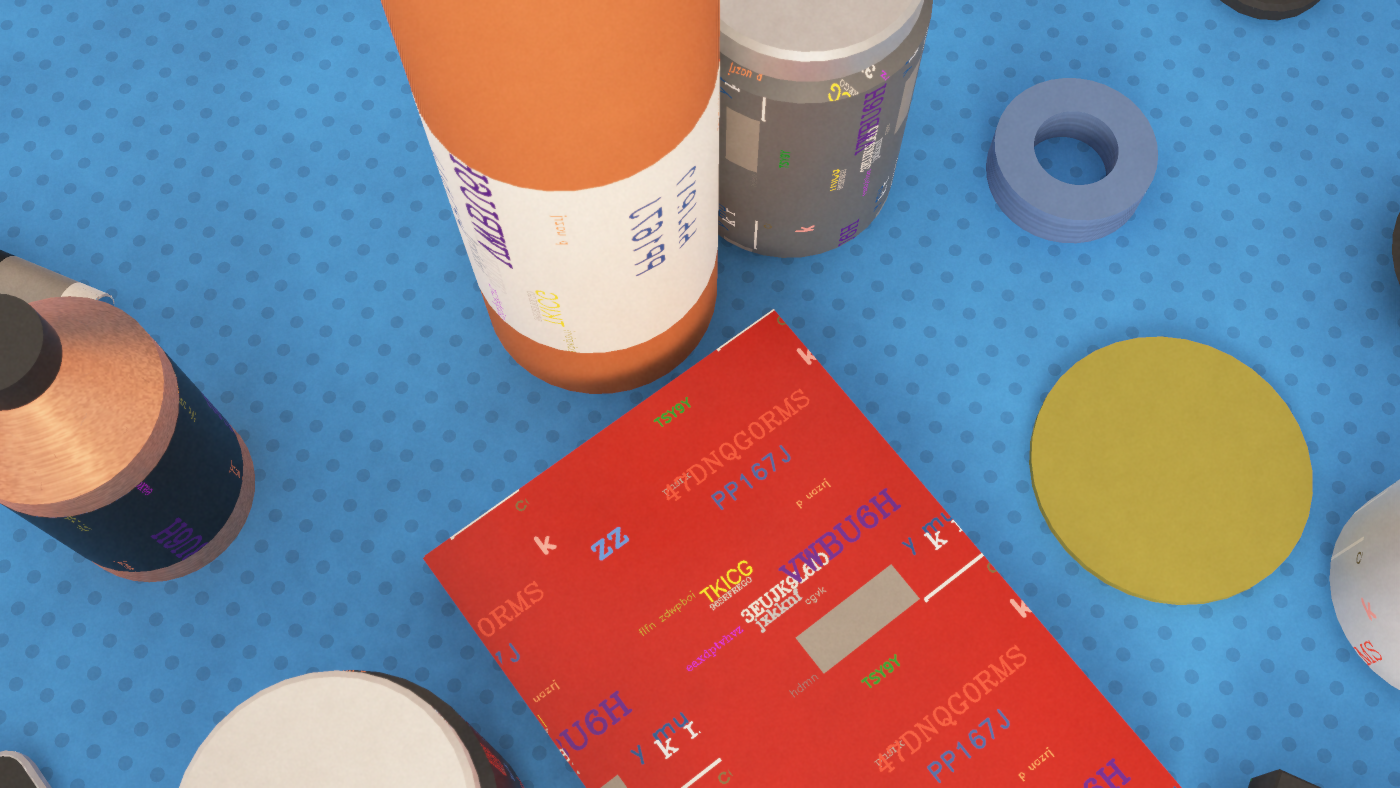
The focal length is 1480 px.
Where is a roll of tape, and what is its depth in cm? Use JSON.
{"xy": [1088, 124], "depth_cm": 57.3}
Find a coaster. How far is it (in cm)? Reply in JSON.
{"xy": [1170, 470], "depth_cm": 53.2}
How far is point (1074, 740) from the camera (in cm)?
47.8
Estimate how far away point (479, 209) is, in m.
0.430
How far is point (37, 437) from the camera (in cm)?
42.2
